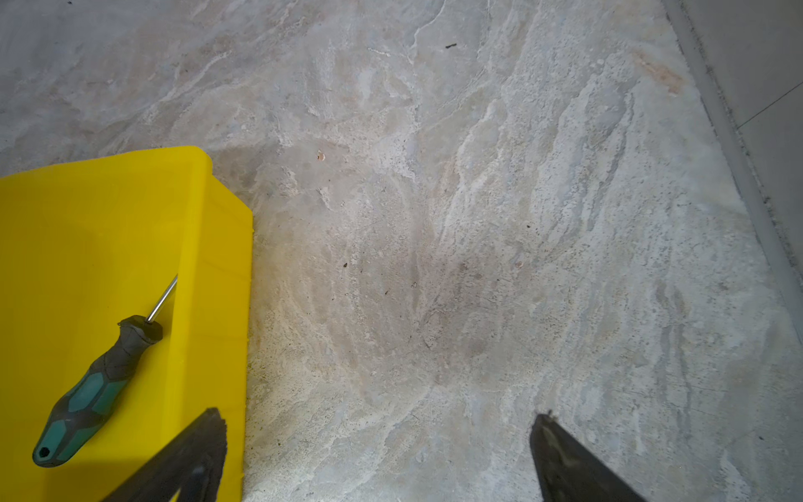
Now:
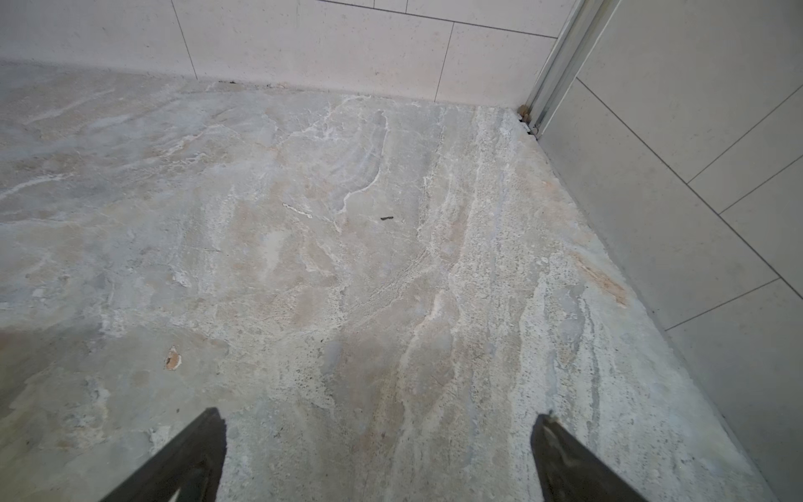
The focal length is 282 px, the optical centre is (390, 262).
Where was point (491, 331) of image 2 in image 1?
[532, 126]
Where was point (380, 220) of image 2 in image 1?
[445, 48]
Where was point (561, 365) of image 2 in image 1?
[589, 146]
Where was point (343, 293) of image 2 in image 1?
[417, 109]
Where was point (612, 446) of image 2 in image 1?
[617, 197]
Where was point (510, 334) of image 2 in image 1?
[549, 127]
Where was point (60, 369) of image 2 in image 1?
[268, 163]
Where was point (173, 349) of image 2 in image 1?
[319, 151]
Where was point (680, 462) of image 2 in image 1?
[676, 205]
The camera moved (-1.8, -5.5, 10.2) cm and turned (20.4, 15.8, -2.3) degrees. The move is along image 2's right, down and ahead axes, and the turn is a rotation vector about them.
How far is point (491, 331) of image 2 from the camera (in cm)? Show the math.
Same point in image 1: (532, 126)
Lens distortion: small, but non-square pixels can throw off triangulation
Depth by eye ≈ 19.3 cm
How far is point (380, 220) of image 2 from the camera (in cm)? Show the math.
Same point in image 1: (445, 48)
Lens distortion: small, but non-square pixels can throw off triangulation
Depth by eye ≈ 23.7 cm
